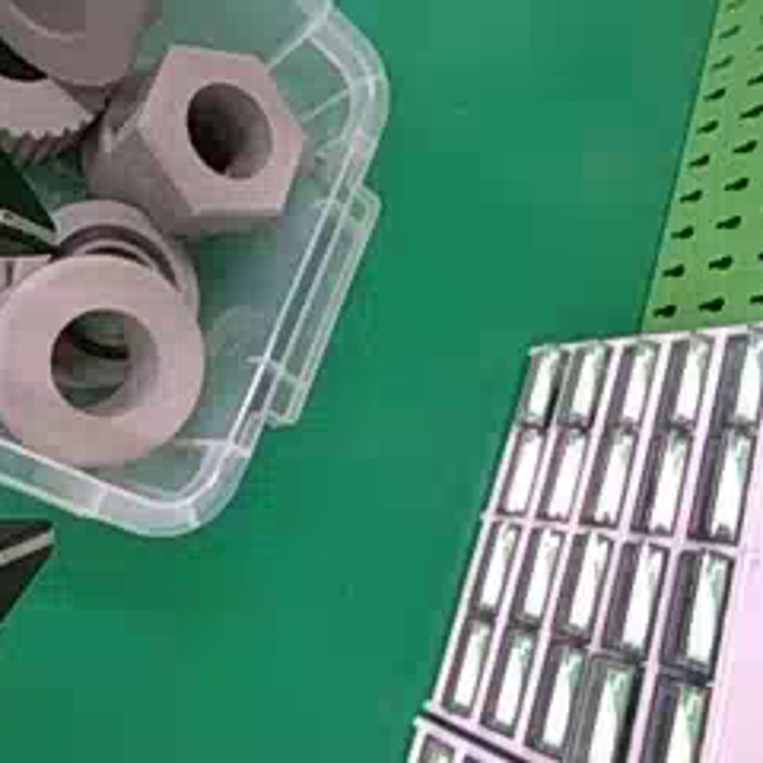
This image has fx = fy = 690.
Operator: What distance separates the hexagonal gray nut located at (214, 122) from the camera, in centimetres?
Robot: 39.2 centimetres or so.
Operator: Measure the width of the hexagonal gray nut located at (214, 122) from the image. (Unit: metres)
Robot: I'd estimate 0.102 metres.
